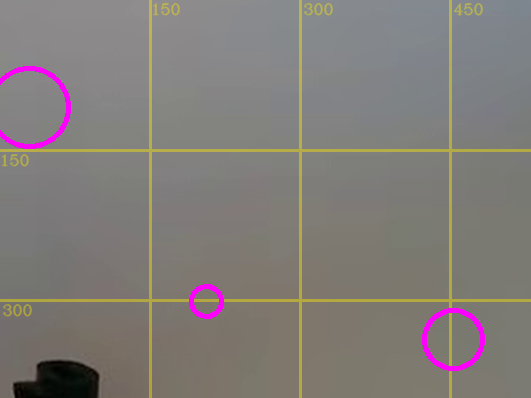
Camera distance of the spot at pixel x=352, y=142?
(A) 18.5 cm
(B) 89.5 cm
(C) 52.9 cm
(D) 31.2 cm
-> C
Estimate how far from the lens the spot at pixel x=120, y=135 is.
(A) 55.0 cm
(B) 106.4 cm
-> A
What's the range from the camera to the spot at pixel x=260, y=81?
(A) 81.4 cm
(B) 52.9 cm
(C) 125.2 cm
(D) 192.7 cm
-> B
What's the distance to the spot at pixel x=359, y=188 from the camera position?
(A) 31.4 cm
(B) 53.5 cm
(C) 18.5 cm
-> B
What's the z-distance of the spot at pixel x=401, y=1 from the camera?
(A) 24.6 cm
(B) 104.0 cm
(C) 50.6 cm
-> C
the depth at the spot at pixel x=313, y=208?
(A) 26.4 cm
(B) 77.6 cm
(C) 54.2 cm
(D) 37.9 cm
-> C
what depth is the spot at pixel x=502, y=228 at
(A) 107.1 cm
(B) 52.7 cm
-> B
